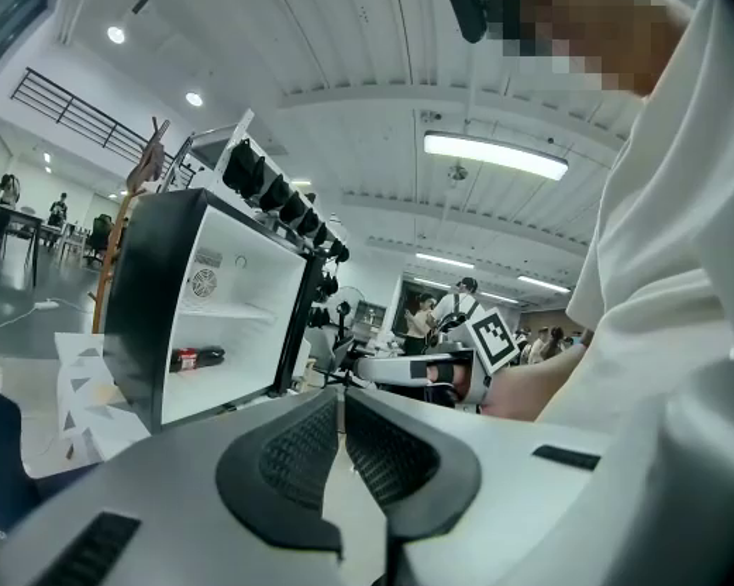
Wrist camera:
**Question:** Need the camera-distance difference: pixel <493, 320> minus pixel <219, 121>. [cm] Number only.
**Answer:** -164.7

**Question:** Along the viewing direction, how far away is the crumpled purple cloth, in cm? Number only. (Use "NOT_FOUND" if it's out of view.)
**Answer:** NOT_FOUND

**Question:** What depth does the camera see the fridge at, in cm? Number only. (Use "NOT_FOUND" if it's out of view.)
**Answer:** 33.6

